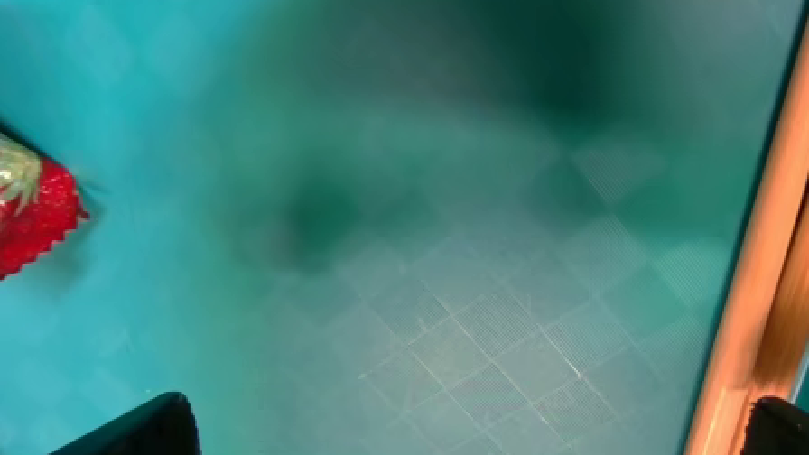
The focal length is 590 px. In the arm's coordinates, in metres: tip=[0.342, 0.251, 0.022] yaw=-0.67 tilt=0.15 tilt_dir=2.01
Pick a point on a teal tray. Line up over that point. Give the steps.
Teal tray: pixel (398, 103)
Going straight down, the gripper lands at: (484, 342)
Error right in the image ≈ -0.016 m
Error up in the image ≈ 0.047 m
Image right, in the arm's axes = (cos(yaw), sin(yaw)) = (cos(-0.67), sin(-0.67)) = (0.784, -0.621)
Image up, in the arm's axes = (-sin(yaw), cos(yaw)) = (0.621, 0.784)
Move = error right × image right + error up × image up = -0.016 × (0.784, -0.621) + 0.047 × (0.621, 0.784) = (0.017, 0.047) m
Goal = tip + move = (0.342, 0.251) + (0.017, 0.047) = (0.359, 0.298) m
Length of the move = √(0.017² + 0.047²) = 0.050 m
Lined up to begin with (within 0.02 m)? 0.050 ≥ 0.02, so no
